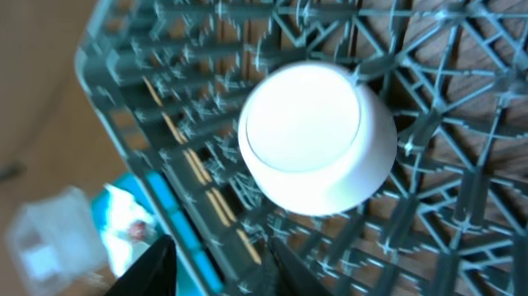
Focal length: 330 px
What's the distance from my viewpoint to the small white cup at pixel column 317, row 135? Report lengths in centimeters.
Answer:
That's 23 cm.
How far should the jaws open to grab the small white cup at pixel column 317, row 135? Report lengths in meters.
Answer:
My estimate is 0.11 m.
